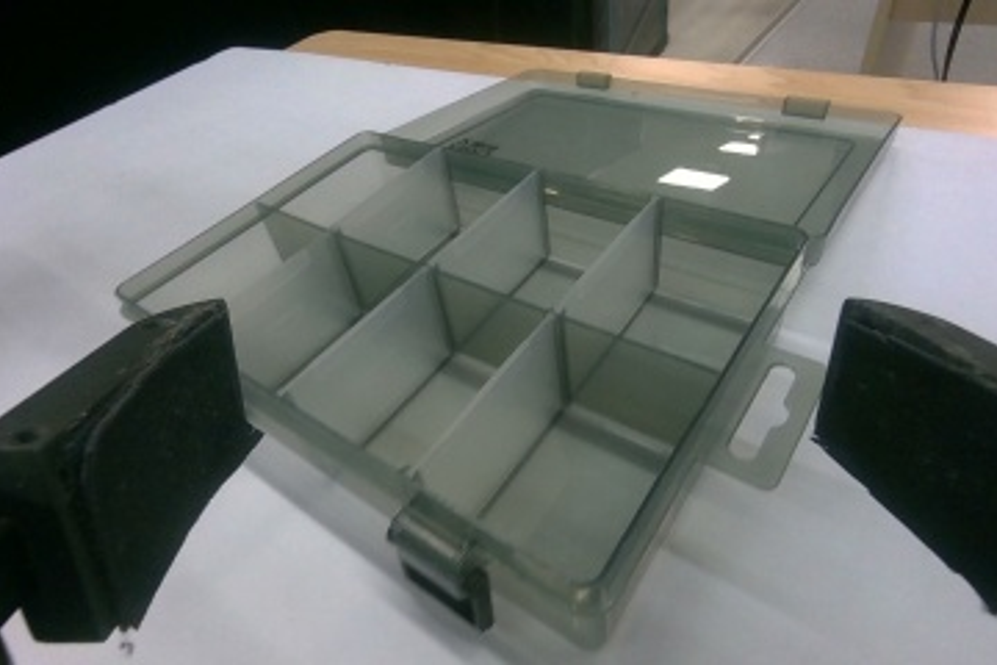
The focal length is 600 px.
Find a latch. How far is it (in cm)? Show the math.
Pixel: (441, 563)
Endpoints: (392, 522), (489, 600)
Apparent size = √((489 − 392)² + (600 − 522)²) = 124 px
Real size ≈ 2.9 cm
Depth = focal length × real size / apparent size = 600 × 2.9 / 124 = 14.0 cm
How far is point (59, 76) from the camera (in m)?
0.71
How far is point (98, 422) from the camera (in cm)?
5.8
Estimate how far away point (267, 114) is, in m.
0.42
